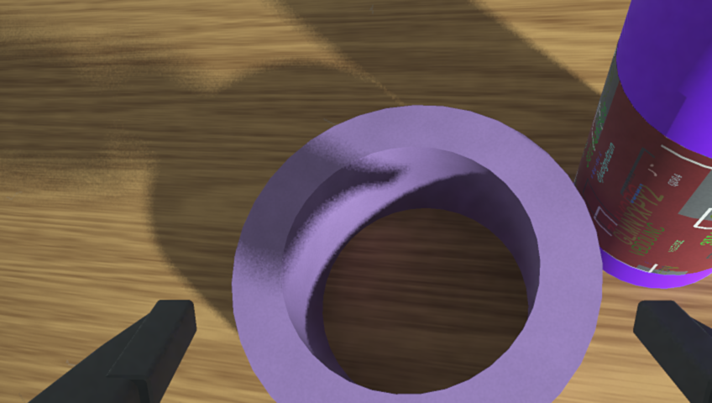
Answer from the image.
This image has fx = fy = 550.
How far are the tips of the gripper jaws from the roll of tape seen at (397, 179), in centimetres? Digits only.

8.9

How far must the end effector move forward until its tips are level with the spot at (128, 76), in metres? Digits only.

0.191

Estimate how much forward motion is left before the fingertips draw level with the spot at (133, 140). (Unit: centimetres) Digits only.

16.1

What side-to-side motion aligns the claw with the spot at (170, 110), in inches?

4.2 to the left

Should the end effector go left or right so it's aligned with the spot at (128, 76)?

left

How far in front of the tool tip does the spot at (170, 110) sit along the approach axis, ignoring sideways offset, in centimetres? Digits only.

16.9

